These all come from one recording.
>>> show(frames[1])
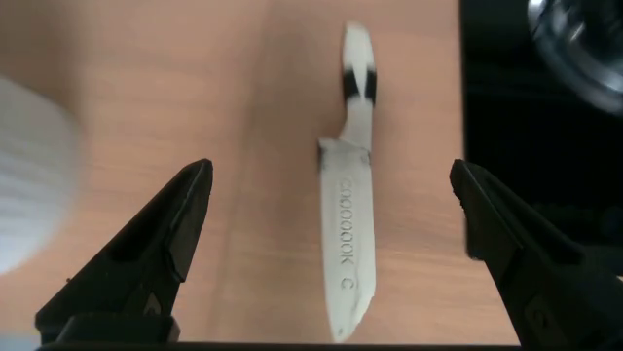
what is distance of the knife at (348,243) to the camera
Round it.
26 cm
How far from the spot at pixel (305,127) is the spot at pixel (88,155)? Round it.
21 cm
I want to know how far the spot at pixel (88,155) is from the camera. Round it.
30 cm
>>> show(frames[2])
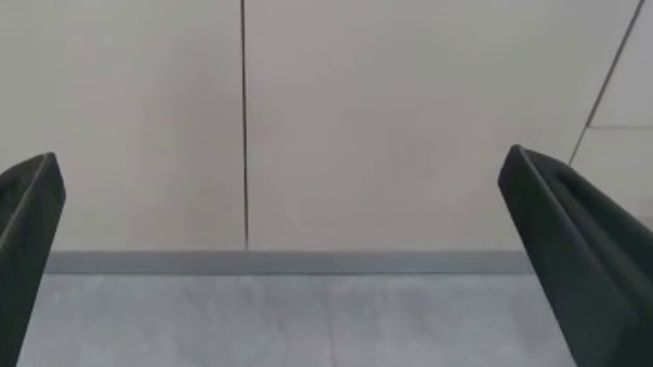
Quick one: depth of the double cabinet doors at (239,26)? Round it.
63 cm
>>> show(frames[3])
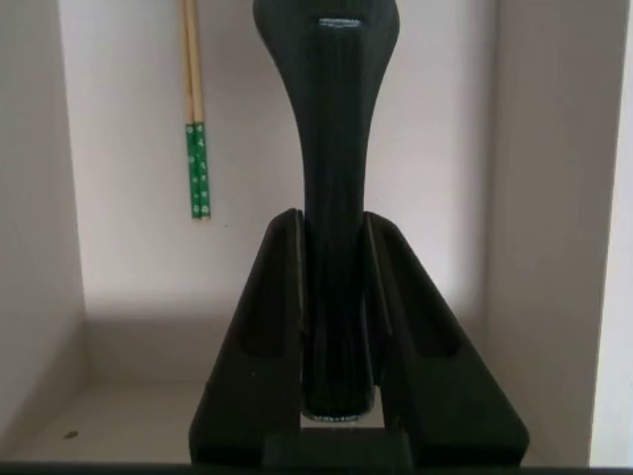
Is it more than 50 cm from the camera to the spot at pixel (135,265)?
No
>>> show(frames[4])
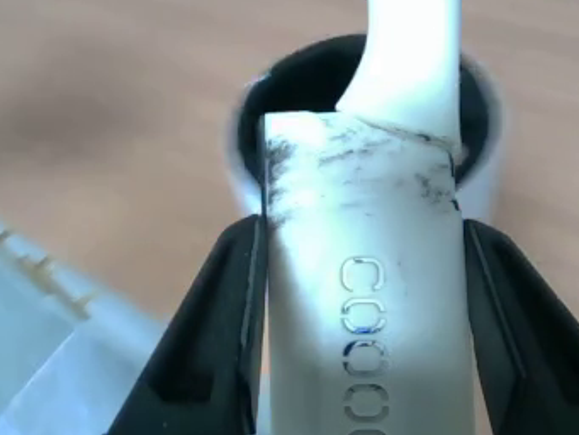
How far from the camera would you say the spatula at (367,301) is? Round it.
12 cm
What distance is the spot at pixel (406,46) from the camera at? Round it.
14 cm
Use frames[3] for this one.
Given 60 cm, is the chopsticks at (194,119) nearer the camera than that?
Yes
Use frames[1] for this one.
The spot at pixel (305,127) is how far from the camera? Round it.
31 cm
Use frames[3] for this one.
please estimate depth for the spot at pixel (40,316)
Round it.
29 cm
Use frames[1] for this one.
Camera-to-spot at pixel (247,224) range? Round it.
28 cm
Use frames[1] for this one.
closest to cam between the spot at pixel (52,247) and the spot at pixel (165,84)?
The spot at pixel (52,247)
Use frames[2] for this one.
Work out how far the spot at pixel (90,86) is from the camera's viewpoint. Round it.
66 cm
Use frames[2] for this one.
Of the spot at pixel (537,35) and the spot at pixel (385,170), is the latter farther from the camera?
Yes
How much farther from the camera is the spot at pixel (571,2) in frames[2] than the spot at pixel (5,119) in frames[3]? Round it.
40 cm
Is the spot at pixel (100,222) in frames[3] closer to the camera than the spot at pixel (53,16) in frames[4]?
Yes
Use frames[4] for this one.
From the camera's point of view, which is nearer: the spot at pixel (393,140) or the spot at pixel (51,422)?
The spot at pixel (393,140)
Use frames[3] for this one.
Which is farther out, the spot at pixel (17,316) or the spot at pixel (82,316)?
The spot at pixel (82,316)
